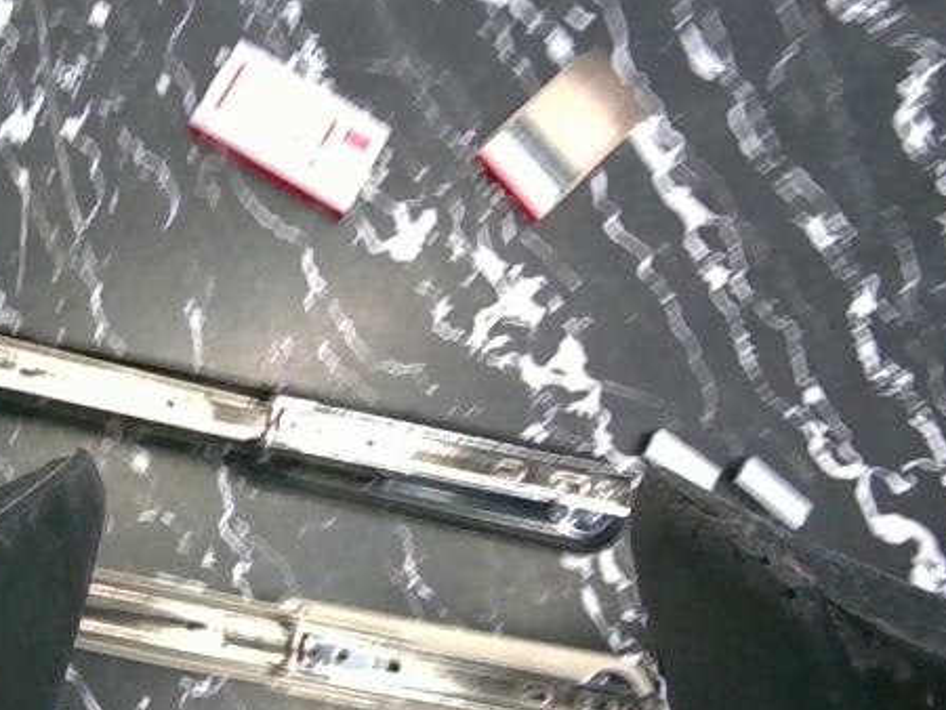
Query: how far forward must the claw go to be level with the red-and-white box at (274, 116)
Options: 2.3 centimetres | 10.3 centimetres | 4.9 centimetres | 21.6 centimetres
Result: 21.6 centimetres
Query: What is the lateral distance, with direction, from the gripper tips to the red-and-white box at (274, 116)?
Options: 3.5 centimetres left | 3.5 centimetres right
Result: 3.5 centimetres left
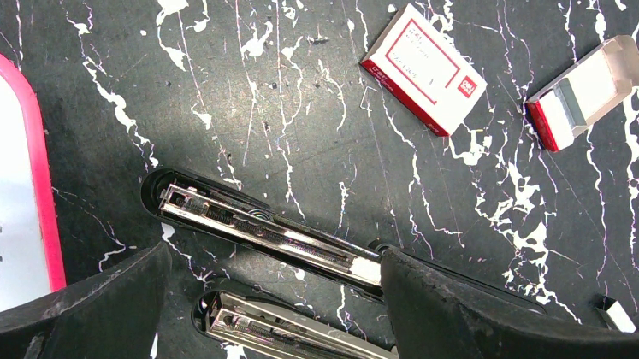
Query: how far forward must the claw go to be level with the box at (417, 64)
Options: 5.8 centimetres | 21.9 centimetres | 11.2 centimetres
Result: 11.2 centimetres
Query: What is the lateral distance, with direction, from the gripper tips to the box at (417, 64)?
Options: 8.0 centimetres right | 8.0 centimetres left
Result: 8.0 centimetres right
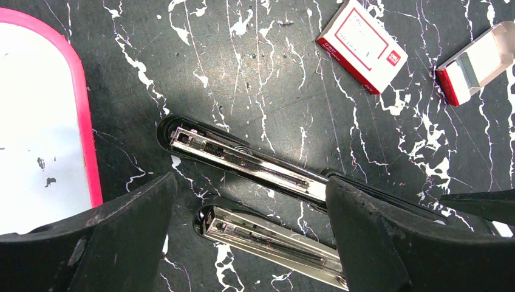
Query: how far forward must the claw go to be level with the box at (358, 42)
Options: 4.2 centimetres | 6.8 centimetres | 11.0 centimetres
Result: 11.0 centimetres
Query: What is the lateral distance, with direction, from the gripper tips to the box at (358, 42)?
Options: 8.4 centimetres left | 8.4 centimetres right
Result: 8.4 centimetres right
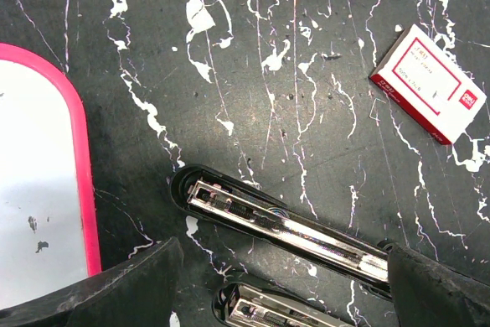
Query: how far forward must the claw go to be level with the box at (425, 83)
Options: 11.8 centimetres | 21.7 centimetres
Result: 11.8 centimetres
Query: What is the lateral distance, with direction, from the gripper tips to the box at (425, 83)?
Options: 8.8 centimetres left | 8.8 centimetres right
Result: 8.8 centimetres right
